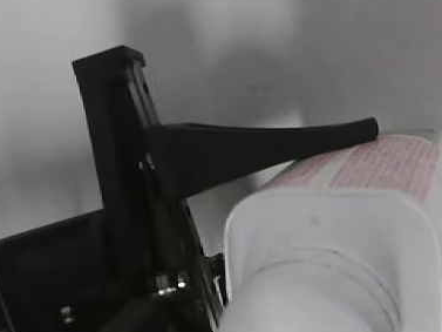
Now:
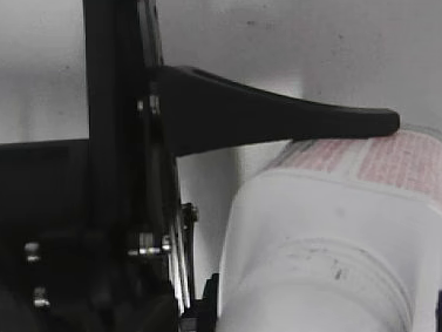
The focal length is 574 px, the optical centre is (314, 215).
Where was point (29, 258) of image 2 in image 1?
[66, 320]
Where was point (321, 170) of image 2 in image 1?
[297, 185]
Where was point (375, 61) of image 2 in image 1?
[360, 82]
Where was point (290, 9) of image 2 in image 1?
[273, 55]
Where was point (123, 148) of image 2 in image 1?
[133, 208]
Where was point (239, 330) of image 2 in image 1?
out of view
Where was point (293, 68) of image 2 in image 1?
[288, 106]
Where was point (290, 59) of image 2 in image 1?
[283, 99]
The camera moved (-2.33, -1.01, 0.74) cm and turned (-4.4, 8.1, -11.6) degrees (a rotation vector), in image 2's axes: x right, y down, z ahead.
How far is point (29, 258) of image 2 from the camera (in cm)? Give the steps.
Match in image 1: (66, 320)
Lens distortion: small
Corrected for the turn = (66, 320) rotated by (4.4, -8.1, 11.6) degrees = (-47, 218)
Shift in x = -47 - 29 = -76 px
Pixels from centre = -47 - 314 = -361 px
Depth = (focal length · move right - pixels from centre · move ahead) / shift = (574 · (-2.33) - (-361) · 0.74) / (-76) = (-1337.42 - (-267.14)) / (-76) = -1070.28 / (-76) = 14.1 cm
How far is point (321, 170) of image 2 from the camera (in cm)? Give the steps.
Match in image 1: (297, 185)
Lens distortion: small
Corrected for the turn = (297, 185) rotated by (4.4, -8.1, 11.6) degrees = (226, 129)
Shift in x = 226 - 321 = -95 px
Pixels from centre = 226 - 314 = -88 px
Depth = (focal length · move right - pixels from centre · move ahead) / shift = (574 · (-2.33) - (-88) · 0.74) / (-95) = (-1337.42 - (-65.12)) / (-95) = -1272.3 / (-95) = 13.4 cm
